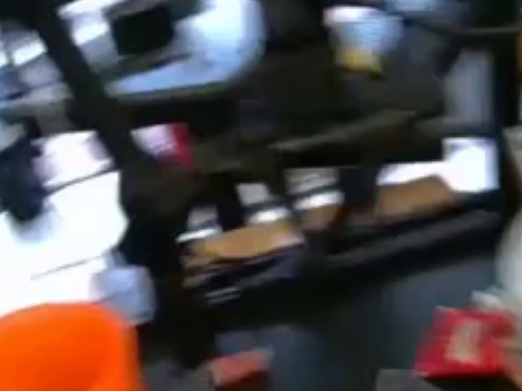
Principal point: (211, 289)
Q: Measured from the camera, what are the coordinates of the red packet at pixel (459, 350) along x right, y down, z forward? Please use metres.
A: (0.201, 0.050, 0.574)
